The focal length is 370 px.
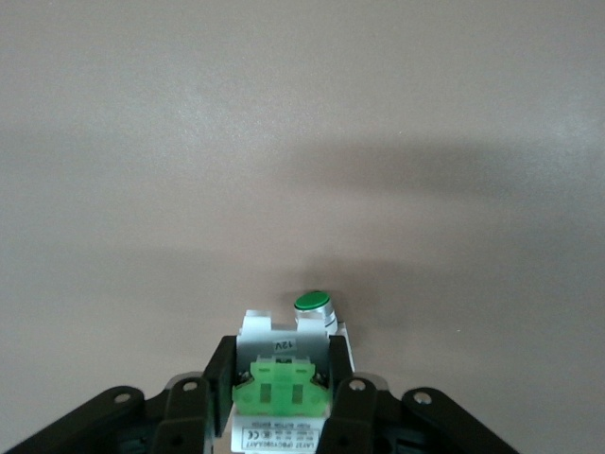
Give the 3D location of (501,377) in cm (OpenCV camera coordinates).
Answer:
(14.7, 11.0, 27.2)

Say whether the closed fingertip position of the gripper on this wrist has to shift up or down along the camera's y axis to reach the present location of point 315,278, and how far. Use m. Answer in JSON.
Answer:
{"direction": "up", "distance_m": 0.028}

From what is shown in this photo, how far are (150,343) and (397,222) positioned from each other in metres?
0.211

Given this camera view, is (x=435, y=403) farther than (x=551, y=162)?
No

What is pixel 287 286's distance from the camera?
0.268 meters

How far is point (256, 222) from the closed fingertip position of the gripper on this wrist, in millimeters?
119

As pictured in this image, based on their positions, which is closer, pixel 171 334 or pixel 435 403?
pixel 435 403

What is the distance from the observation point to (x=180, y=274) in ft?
0.892

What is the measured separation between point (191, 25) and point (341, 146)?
12.3 centimetres

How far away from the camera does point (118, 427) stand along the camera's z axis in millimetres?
101

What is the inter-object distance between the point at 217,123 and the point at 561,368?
30.2 cm

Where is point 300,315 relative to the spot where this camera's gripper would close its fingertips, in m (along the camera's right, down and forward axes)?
(0.007, -0.007, 0.077)

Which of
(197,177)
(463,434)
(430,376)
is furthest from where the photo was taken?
(430,376)

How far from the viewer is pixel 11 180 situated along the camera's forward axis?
265 millimetres

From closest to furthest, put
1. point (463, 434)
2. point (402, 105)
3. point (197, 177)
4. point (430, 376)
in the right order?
point (463, 434) → point (402, 105) → point (197, 177) → point (430, 376)

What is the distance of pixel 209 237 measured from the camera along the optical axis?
26.4 cm

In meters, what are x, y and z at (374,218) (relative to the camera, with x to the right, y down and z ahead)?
(0.048, -0.008, 0.252)

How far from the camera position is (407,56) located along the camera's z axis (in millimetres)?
227

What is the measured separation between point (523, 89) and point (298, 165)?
149 millimetres

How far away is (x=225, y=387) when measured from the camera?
13.3cm

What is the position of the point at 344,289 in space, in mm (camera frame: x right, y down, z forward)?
(28, 43, 266)

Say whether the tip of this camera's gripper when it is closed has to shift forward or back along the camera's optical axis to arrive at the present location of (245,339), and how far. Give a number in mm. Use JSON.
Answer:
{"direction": "back", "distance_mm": 20}

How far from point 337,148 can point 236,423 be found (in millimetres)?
173

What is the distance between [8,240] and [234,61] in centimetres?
21.9

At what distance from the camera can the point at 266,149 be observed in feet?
0.810

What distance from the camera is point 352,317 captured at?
0.270 meters

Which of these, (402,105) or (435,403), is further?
(402,105)
